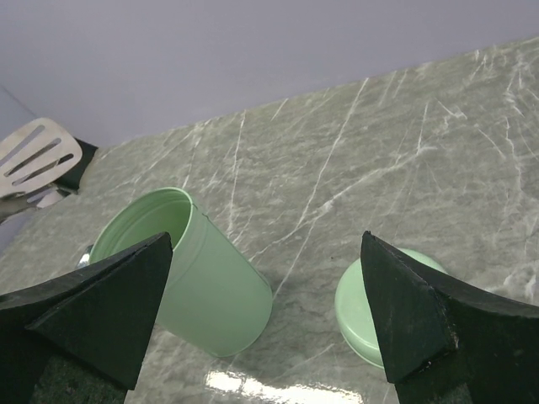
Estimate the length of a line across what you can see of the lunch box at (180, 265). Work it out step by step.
Real span ≈ 18.5 cm
Endpoints: (121, 212), (259, 336)
Apparent span = √((259 - 121)² + (336 - 212)²) = 186 px
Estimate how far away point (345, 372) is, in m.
0.289
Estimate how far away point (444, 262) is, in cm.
31.4
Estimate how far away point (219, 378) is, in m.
0.334
